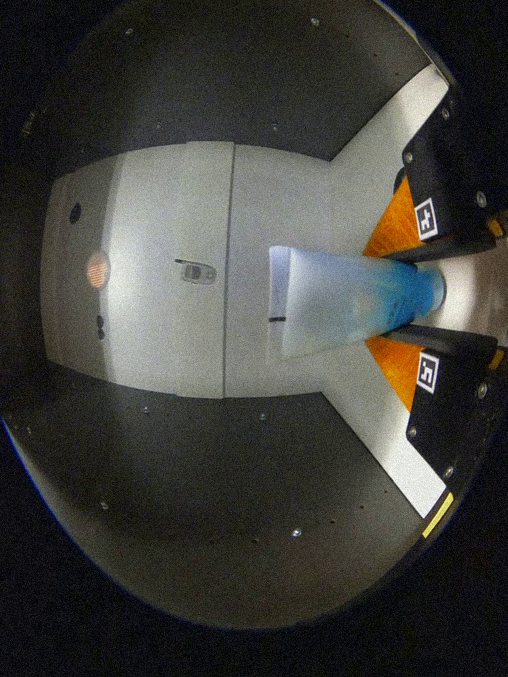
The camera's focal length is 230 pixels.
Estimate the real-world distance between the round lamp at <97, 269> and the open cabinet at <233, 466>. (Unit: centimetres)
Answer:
30.8 centimetres.
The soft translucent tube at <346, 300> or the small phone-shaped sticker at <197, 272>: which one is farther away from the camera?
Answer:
The small phone-shaped sticker.
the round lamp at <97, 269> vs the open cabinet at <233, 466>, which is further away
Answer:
The round lamp.
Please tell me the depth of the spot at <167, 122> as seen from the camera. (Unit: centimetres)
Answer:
15.6 centimetres.
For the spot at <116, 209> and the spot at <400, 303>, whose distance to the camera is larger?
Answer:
The spot at <116, 209>.
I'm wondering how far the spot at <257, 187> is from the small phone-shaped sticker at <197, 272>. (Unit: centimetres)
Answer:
13.3 centimetres.
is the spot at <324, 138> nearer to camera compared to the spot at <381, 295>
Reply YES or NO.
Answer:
NO.
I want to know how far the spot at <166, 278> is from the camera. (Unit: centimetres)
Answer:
25.1 centimetres.
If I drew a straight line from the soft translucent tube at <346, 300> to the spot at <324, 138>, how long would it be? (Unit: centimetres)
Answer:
25.2 centimetres.
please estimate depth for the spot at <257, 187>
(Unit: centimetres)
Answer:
23.5 centimetres.
